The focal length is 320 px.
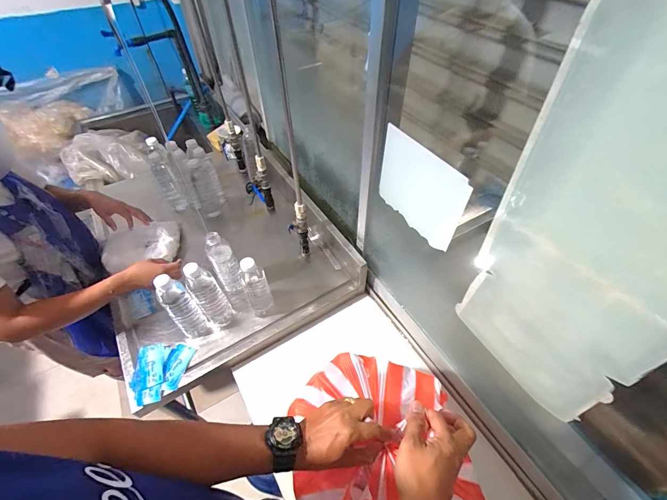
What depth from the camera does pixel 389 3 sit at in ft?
1.481

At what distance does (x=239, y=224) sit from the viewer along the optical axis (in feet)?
3.980

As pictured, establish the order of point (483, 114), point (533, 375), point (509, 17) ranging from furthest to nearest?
point (483, 114) → point (509, 17) → point (533, 375)

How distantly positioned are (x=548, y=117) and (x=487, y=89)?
37.7cm

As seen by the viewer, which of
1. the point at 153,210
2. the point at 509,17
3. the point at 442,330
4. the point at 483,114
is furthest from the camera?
the point at 153,210

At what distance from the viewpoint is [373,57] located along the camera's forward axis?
0.515 metres

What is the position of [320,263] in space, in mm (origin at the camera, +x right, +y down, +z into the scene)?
(-40, 40, 945)

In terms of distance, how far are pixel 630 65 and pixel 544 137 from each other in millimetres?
89

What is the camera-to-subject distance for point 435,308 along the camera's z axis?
0.952m

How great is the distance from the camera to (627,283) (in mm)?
332

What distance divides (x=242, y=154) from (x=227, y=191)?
0.669 feet

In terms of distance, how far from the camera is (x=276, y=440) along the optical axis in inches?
16.93

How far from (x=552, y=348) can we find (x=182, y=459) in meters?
0.523

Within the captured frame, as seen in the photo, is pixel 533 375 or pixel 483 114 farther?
pixel 483 114

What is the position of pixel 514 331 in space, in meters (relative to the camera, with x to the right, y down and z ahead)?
(0.295, 0.133, 0.509)

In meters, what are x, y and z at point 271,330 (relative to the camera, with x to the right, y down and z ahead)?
(-0.155, 0.204, 0.792)

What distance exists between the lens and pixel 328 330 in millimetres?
908

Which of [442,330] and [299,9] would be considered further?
[299,9]

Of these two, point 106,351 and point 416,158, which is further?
point 106,351

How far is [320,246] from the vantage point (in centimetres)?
98.8

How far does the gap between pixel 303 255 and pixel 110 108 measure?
131.3 centimetres

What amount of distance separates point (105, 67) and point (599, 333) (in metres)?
1.831

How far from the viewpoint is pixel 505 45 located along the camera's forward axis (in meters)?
0.584
